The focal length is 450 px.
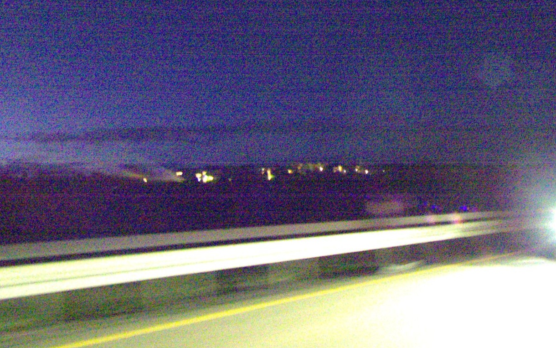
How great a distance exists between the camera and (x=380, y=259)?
32.7 feet

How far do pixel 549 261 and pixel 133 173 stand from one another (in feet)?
219

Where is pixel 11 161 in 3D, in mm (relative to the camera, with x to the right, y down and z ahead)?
(-19732, -870, 34611)

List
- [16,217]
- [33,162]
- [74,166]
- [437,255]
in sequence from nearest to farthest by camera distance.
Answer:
[437,255] < [16,217] < [33,162] < [74,166]

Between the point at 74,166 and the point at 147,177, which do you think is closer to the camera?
the point at 74,166

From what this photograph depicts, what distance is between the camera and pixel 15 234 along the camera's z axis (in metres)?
10.6

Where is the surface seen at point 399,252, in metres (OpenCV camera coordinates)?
(2.85, 1.75, 10.34)

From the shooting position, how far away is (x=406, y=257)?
33.0ft

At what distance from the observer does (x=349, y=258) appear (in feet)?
31.6

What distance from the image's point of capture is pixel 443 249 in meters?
11.1

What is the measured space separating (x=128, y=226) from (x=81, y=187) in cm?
5801

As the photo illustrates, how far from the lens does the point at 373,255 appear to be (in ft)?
32.3

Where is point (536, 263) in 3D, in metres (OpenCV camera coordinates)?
(5.04, 1.68, 8.55)

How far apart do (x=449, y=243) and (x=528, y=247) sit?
6.28ft

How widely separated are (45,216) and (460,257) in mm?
9959

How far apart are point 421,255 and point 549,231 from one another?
5847 millimetres

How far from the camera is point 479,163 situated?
43.5m

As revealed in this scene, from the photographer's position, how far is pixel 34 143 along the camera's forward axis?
116 ft

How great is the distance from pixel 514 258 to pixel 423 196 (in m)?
35.4

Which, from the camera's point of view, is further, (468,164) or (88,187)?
(88,187)

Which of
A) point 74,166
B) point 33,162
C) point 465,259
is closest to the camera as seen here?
point 465,259

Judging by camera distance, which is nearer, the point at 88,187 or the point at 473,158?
the point at 473,158

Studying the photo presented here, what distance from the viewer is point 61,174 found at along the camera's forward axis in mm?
61094
